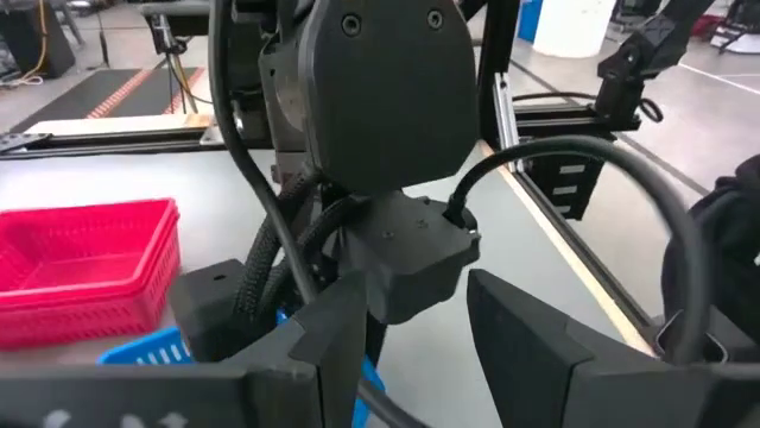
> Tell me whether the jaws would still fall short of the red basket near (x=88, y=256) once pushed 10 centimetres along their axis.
yes
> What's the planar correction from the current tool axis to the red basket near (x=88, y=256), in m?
The in-plane displacement from the gripper axis to the red basket near (x=88, y=256) amounts to 0.318 metres left and 0.117 metres down.
